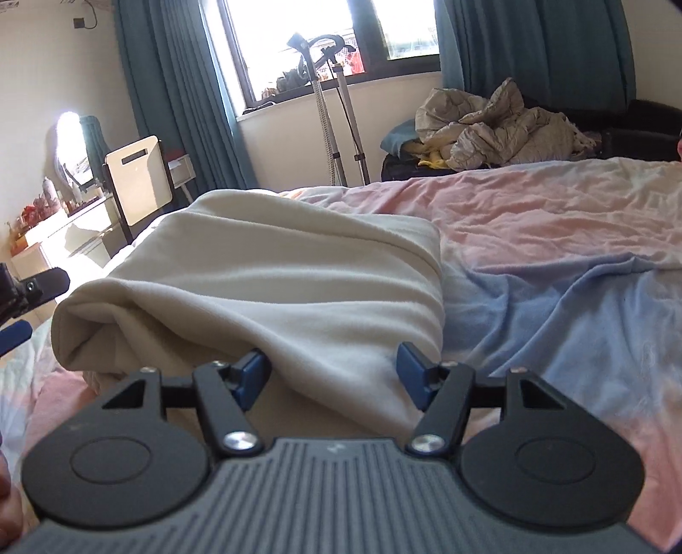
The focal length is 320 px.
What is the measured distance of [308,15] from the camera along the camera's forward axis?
1.379m

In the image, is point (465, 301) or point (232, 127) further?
point (232, 127)

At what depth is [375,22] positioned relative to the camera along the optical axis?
1.302 meters

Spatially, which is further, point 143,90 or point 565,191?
point 143,90

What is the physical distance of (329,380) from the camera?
12.6cm

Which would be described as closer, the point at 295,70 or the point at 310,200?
the point at 310,200

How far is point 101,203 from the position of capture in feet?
3.469

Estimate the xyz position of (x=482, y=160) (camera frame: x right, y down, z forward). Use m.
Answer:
(0.518, -0.396, 0.974)

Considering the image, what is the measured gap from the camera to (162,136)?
1.648m

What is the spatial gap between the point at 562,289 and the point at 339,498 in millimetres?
290

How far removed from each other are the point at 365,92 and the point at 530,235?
142.3cm

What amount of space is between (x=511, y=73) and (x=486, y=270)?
1.475 metres

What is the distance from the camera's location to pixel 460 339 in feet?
0.758

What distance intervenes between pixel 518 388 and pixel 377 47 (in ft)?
5.974

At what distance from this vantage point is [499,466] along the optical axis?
45 mm

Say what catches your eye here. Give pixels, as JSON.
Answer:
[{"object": "cream folded garment", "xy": [273, 290]}]

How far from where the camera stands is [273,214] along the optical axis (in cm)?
26.3

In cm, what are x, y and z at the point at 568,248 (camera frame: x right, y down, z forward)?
(27.1, -3.0, 29.4)
